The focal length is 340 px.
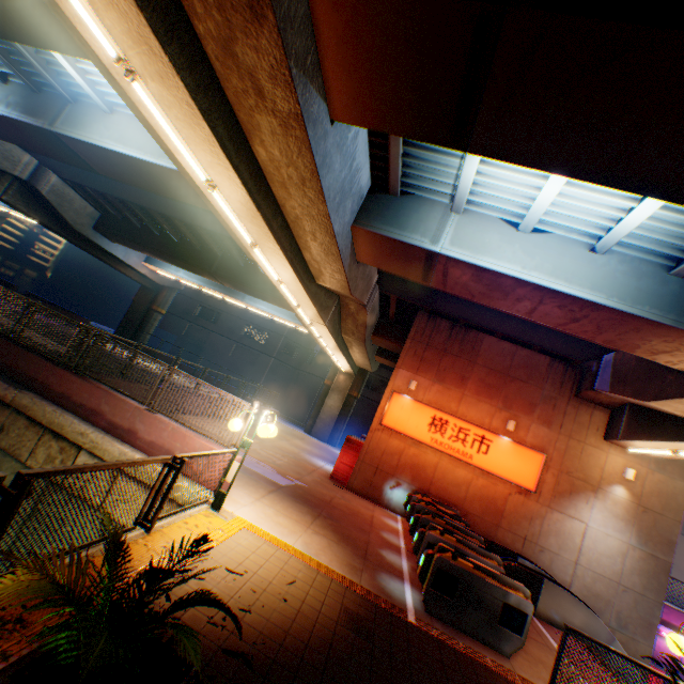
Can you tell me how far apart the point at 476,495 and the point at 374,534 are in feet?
20.3

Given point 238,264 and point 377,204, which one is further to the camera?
point 238,264

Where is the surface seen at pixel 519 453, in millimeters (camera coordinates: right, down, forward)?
(7406, 4648, 14234)

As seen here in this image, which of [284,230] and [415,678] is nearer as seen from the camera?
[415,678]

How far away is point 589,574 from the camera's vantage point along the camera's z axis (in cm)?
1305

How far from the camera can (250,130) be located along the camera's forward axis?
623cm

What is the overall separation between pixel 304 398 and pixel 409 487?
27591 millimetres

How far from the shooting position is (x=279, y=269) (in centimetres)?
1104

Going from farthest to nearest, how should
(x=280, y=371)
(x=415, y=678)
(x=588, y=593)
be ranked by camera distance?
1. (x=280, y=371)
2. (x=588, y=593)
3. (x=415, y=678)

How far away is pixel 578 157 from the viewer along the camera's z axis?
16.5ft

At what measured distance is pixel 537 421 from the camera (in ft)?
48.0

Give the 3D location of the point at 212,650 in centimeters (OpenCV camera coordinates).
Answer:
(-141, 336, 372)

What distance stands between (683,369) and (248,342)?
40713 mm

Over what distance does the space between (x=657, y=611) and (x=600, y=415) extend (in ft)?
23.2

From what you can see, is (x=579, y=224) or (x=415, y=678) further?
(x=579, y=224)

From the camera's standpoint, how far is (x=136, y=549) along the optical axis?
188 inches

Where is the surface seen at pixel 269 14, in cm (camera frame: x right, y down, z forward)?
(-86, -392, 409)

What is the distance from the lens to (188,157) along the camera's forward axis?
258 inches

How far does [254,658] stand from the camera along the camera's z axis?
12.7 feet

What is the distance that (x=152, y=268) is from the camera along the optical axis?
3145 centimetres

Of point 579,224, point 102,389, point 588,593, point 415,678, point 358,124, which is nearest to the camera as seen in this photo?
point 415,678

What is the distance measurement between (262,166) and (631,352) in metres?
10.8

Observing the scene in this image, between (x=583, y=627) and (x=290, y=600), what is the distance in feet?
29.7
